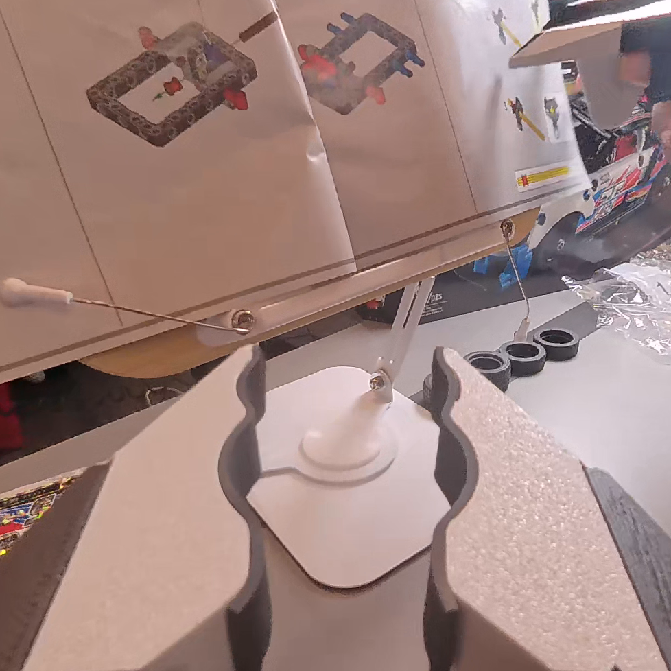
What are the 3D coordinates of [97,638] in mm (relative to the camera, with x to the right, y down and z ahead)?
(-28, 37, 63)

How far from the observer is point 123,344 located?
24.0 centimetres

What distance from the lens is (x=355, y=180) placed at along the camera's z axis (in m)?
0.298

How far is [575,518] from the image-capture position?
0.079 meters

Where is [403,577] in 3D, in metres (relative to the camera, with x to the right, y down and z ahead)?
(0.041, 0.145, 0.311)

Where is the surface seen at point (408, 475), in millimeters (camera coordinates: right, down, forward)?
(53, 103, 386)

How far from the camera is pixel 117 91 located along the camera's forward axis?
23.8 cm

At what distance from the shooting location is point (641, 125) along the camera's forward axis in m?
0.610

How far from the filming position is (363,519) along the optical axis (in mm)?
350

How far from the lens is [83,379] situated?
81.66 inches

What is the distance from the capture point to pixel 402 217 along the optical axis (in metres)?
0.309

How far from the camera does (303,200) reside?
0.902 ft
